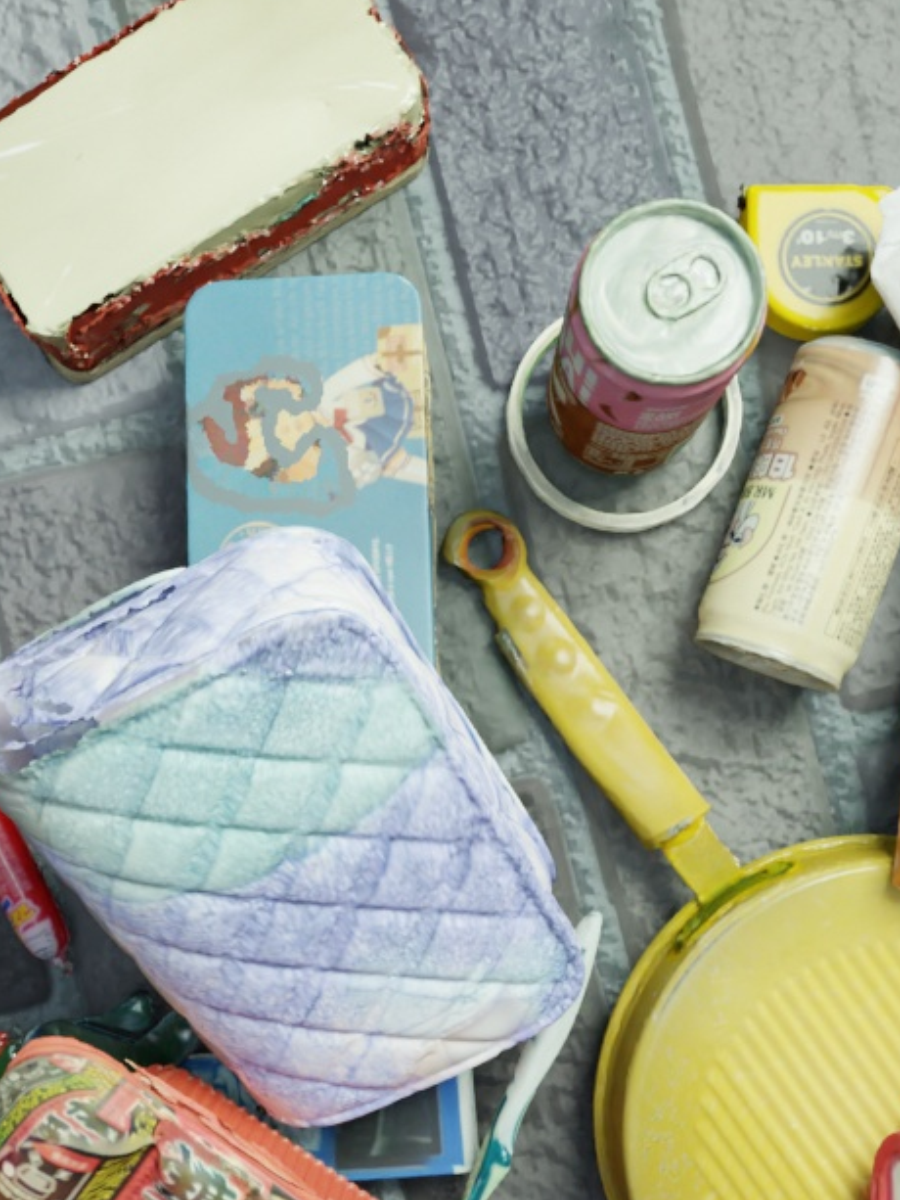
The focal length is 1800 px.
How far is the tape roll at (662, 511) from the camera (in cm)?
66.6
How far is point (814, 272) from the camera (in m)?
0.644
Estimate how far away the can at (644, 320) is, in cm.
58.5
